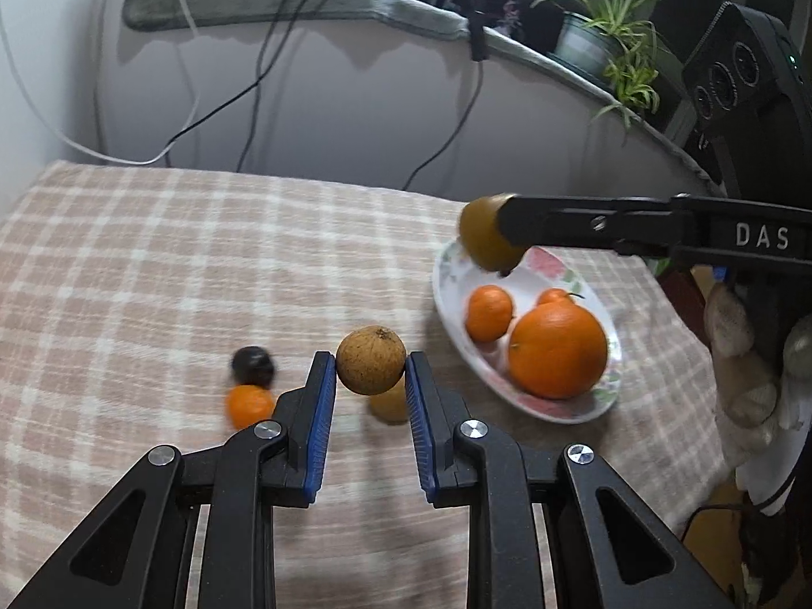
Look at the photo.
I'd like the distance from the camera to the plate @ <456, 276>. approx. 10 inches
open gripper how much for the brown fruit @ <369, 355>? approx. 1 inch
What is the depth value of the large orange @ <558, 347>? approx. 7 inches
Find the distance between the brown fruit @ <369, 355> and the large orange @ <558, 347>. approx. 5 inches
